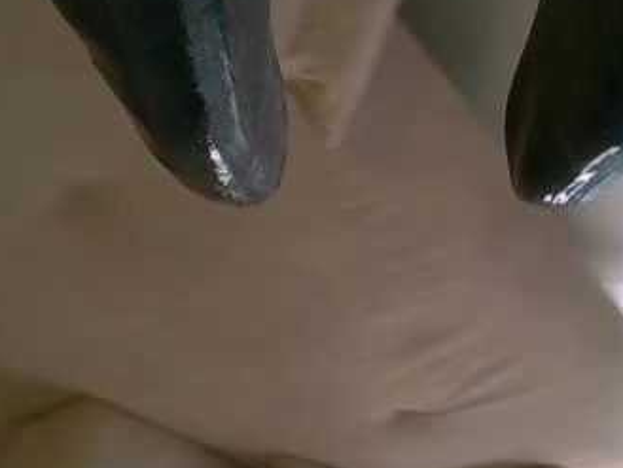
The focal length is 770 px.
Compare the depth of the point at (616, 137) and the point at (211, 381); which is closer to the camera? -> the point at (616, 137)
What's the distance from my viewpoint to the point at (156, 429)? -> around 0.983 m
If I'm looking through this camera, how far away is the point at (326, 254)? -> around 0.803 m
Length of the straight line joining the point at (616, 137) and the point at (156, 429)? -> around 0.972 m
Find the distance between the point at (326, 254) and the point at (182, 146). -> around 0.725 m
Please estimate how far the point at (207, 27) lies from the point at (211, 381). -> around 0.851 m
